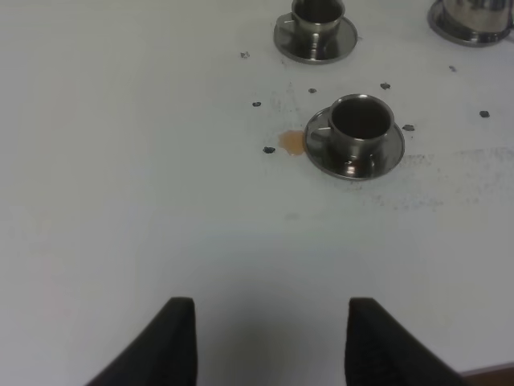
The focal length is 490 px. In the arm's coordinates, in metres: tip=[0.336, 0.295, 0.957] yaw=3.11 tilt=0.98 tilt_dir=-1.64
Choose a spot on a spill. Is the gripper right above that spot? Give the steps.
Spill: pixel (290, 140)
Going straight down, the gripper lands: below the image
Offset right in the image ≈ 0.041 m
Offset up in the image ≈ 0.254 m
Image right, in the arm's axes = (cos(yaw), sin(yaw)) = (cos(3.11), sin(3.11)) = (-1.000, 0.032)
Image up, in the arm's axes = (-sin(yaw), cos(yaw)) = (-0.032, -1.000)
Move = offset right × image right + offset up × image up = 0.041 × (-1.000, 0.032) + 0.254 × (-0.032, -1.000) = (-0.049, -0.253) m
Goal = tip + move = (0.336, 0.295) + (-0.049, -0.253) = (0.287, 0.042) m
Length of the move = √((-0.049)² + (-0.253)²) = 0.258 m
Lined up (within 0.02 m)? 0.258 ≥ 0.02, so no
